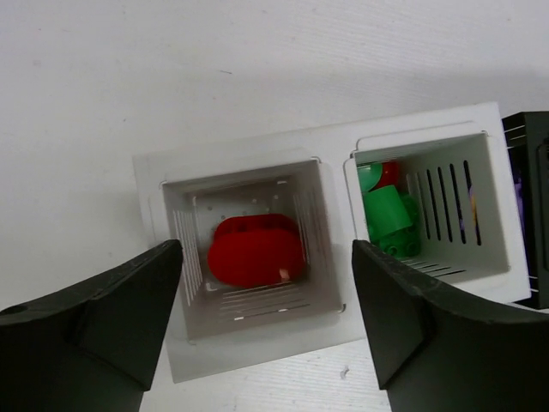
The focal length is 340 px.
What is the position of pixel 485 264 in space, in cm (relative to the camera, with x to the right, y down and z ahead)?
(11.9, 3.1, 18.9)

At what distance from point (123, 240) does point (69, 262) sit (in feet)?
0.147

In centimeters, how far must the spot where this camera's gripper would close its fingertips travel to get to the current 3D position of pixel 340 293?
4.5

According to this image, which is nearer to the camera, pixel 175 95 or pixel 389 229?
pixel 389 229

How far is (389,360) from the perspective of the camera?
101 millimetres

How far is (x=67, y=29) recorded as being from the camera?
27.2 centimetres

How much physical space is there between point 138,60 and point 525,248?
30.6cm

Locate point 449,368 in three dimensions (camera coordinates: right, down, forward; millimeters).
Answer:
(34, 31, 65)

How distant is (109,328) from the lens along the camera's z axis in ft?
0.294

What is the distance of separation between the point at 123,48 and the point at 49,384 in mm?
282

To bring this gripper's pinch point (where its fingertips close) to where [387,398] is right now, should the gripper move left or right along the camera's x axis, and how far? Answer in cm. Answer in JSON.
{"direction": "right", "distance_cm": 4.0}

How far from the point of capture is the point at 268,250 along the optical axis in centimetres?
22.5

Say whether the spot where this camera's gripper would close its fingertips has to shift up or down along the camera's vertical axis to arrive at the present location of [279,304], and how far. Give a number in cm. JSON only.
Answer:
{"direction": "down", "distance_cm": 3.6}

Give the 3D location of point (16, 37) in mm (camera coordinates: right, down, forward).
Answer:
(-209, -139, 267)

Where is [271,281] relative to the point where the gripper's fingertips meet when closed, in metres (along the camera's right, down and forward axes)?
(0.002, 0.032, 0.078)

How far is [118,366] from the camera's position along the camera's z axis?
0.095 metres

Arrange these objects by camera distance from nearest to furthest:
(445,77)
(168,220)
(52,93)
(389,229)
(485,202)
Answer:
(168,220) → (485,202) → (389,229) → (52,93) → (445,77)

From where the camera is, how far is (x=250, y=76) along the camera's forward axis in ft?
0.952

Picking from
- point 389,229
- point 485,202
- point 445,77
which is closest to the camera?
point 485,202

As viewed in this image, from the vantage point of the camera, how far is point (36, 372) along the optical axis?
0.209 ft

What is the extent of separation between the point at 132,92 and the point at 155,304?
217mm

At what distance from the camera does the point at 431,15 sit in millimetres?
315

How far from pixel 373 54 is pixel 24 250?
34.0cm

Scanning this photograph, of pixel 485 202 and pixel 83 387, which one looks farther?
pixel 485 202

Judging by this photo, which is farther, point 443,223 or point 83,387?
point 443,223

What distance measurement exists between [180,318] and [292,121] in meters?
0.199

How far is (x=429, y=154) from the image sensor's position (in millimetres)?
224
